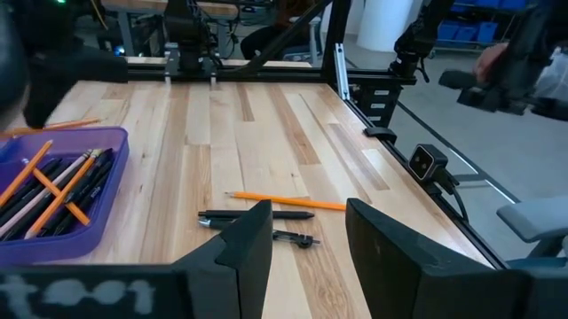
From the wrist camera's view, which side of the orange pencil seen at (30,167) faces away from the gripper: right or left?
Left

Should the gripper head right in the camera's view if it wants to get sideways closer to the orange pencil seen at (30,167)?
No

